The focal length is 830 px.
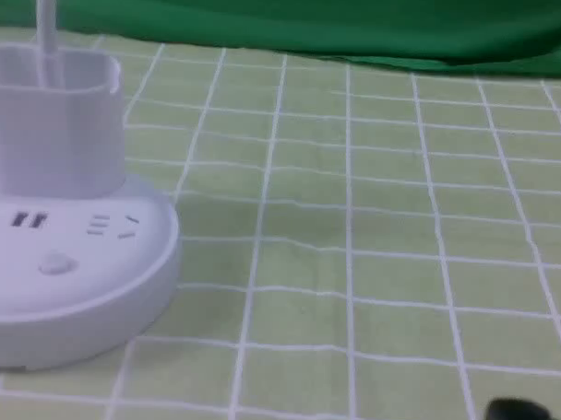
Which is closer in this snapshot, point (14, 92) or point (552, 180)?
point (14, 92)

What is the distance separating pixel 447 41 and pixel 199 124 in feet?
0.682

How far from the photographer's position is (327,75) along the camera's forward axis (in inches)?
23.42

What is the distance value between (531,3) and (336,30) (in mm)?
138

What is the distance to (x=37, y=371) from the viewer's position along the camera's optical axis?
0.337 meters

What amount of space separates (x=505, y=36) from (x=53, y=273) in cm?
39.8

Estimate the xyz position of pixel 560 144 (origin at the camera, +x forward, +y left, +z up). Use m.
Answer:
(0.532, -0.176, 0.041)

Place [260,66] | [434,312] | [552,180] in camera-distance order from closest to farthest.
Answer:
1. [434,312]
2. [552,180]
3. [260,66]

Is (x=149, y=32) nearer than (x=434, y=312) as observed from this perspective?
No

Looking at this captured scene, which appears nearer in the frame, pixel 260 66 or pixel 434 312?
pixel 434 312

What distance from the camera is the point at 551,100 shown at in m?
0.584

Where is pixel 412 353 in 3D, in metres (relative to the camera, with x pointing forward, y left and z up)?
(0.361, -0.057, -0.062)

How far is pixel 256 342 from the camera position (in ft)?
1.184

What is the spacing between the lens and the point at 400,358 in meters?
0.358

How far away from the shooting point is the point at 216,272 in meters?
0.399

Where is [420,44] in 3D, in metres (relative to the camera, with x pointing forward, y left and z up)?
(0.618, -0.102, 0.121)

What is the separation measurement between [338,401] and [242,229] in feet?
0.406

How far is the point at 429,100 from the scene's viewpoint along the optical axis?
57.2 centimetres

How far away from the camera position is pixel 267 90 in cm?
56.9

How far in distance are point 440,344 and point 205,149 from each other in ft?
0.652

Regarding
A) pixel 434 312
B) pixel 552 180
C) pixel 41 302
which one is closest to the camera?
pixel 41 302

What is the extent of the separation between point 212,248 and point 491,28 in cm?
30.8

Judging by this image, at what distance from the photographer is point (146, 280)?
35.3 centimetres
